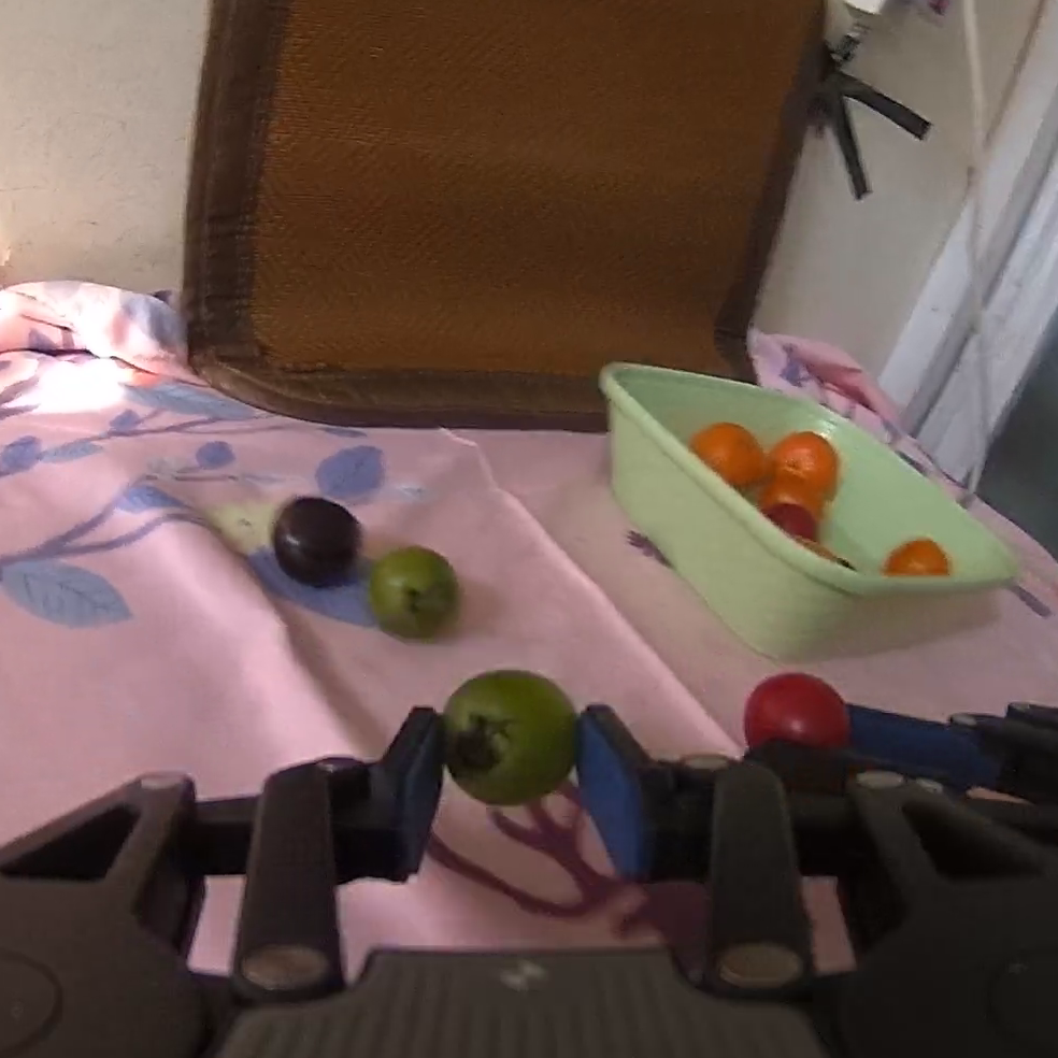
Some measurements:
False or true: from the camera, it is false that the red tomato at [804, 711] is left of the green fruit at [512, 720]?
true
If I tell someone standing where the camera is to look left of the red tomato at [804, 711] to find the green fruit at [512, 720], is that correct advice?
yes
